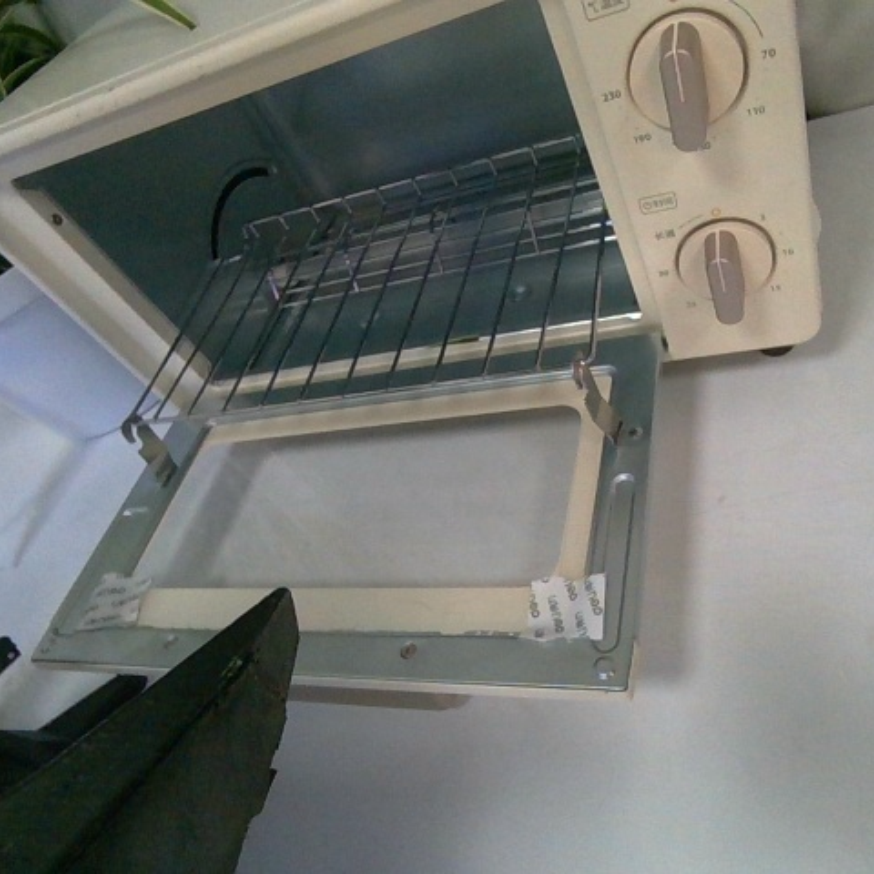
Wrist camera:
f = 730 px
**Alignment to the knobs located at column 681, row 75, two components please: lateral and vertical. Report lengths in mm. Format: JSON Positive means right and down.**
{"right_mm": 38, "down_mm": -58}

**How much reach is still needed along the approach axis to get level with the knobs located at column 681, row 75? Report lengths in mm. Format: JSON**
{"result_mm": 156}

